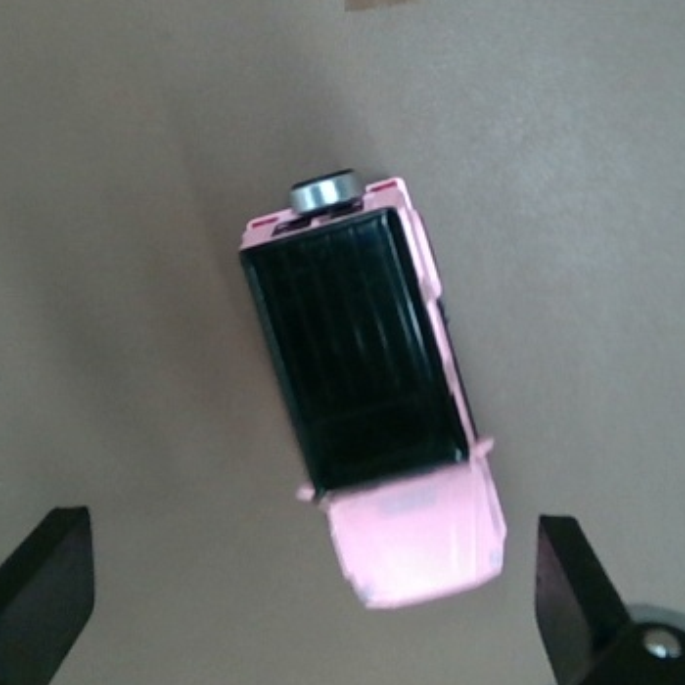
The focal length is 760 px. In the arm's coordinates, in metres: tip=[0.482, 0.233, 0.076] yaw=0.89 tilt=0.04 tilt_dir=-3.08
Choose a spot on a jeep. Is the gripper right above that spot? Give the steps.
Jeep: pixel (370, 402)
Spot straight below the gripper: (330, 482)
Gap right in the picture: about 0.011 m
Gap up in the picture: about 0.022 m
Picture right, in the arm's axes = (cos(yaw), sin(yaw)) = (cos(0.89), sin(0.89)) = (0.629, 0.777)
Picture up, in the arm's axes = (-sin(yaw), cos(yaw)) = (-0.777, 0.629)
Move = gap right * picture right + gap up * picture up = 0.011 * (0.629, 0.777) + 0.022 * (-0.777, 0.629) = (-0.010, 0.022) m
Target = tip + move = (0.482, 0.233) + (-0.010, 0.022) = (0.472, 0.255) m
Length of the move = sqrt((-0.010)^2 + 0.022^2) = 0.024 m
Lined up (within 0.02 m)? 0.024 >= 0.02, so no
